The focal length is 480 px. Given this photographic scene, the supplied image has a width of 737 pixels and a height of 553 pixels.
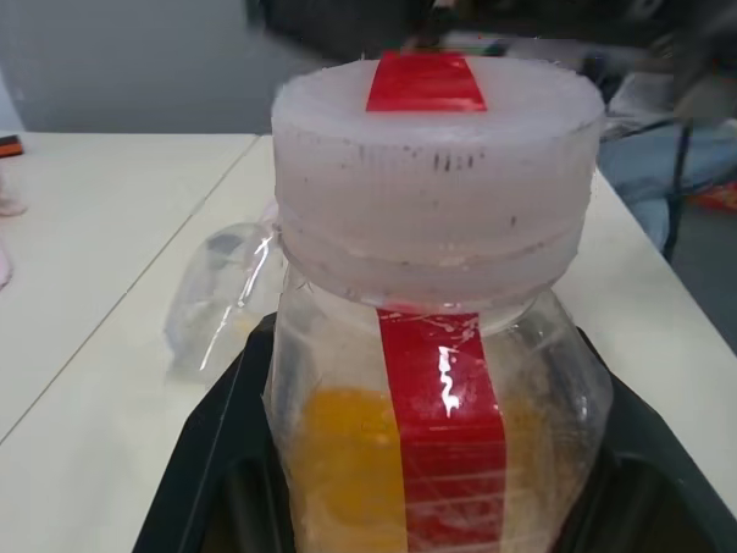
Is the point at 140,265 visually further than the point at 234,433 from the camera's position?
Yes

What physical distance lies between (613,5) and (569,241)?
87mm

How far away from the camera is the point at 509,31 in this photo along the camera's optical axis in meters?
0.118

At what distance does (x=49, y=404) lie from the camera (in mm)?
269

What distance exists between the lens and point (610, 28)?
117 mm

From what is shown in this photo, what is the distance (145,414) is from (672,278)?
369 millimetres

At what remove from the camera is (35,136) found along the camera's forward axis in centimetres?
66.7

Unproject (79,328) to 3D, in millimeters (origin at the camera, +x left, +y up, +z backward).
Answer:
(196, -36, -321)

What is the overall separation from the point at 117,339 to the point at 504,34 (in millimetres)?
295

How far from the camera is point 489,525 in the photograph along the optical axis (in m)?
0.061

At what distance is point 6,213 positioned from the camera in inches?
17.98

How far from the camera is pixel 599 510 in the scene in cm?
6.3

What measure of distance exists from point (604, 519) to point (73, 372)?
31.0 centimetres

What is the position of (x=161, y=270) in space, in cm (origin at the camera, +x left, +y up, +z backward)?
(16.3, 0.5, -37.5)

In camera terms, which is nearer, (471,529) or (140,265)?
(471,529)

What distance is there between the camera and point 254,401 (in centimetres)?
6.6

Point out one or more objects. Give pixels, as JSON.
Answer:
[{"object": "clear wine glass", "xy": [221, 298]}]

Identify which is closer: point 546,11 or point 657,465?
point 657,465
